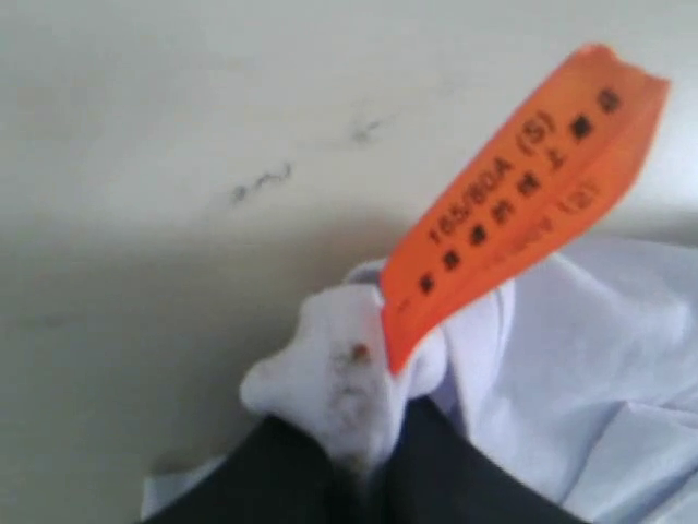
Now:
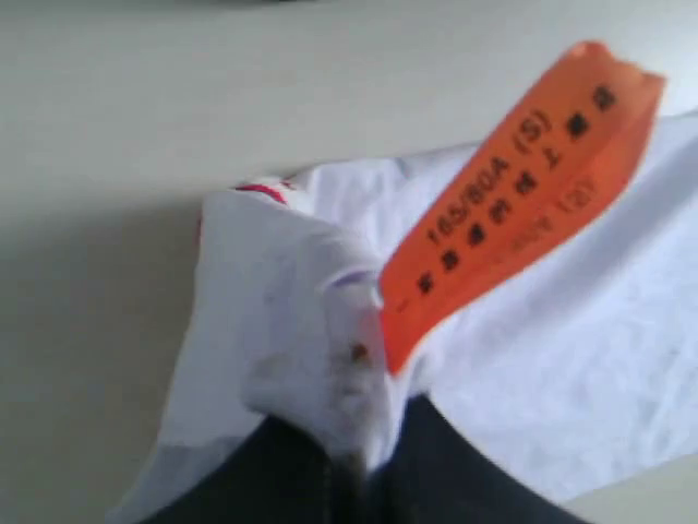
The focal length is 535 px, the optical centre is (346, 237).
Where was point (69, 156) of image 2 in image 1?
out of view
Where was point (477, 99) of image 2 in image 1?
out of view
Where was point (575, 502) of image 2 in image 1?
out of view
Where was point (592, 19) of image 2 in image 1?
out of view
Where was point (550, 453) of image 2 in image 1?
out of view
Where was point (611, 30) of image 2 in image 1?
out of view
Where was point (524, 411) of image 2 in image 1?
out of view
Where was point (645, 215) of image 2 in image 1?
out of view
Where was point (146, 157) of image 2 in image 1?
out of view
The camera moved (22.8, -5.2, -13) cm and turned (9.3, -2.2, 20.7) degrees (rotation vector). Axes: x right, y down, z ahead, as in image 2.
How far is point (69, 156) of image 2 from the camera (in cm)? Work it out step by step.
In image 1: out of view, so can't triangulate
Depth ≈ 26.9 cm
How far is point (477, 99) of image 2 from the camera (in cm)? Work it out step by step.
In image 1: out of view, so can't triangulate
Depth ≈ 34.0 cm
